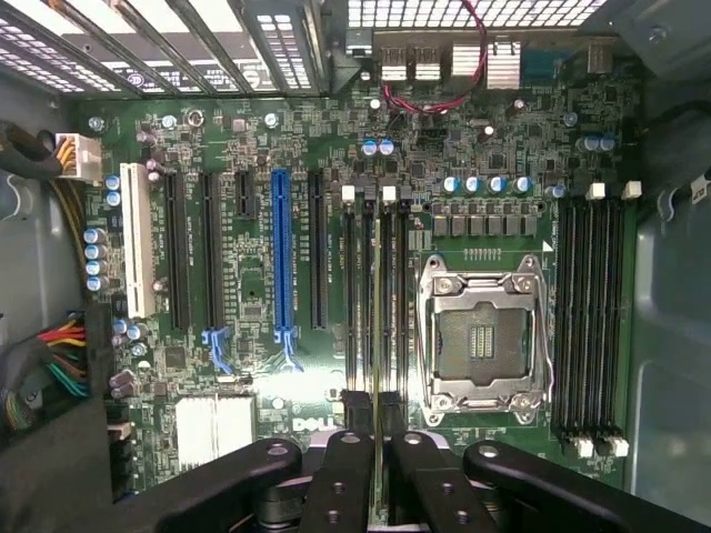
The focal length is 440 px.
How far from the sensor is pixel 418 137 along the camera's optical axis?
0.820 ft

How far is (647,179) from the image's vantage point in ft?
0.814

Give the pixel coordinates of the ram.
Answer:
(379, 366)

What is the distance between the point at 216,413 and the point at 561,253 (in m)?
0.224

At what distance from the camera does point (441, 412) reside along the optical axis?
261 millimetres

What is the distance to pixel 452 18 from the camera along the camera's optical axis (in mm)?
201

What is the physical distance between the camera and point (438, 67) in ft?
0.762

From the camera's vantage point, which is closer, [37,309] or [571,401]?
[37,309]

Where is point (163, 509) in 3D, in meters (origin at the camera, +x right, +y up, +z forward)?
(-0.034, -0.042, 0.076)

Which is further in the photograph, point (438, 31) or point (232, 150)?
point (232, 150)

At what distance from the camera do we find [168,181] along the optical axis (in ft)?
0.799

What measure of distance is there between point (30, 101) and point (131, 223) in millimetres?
76

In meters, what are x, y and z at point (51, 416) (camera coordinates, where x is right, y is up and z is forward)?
(-0.144, -0.069, 0.206)

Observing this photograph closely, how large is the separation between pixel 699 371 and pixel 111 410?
32.1 cm

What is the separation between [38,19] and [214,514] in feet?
0.588

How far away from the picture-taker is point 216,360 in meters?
0.246

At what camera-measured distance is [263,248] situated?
25.6 cm
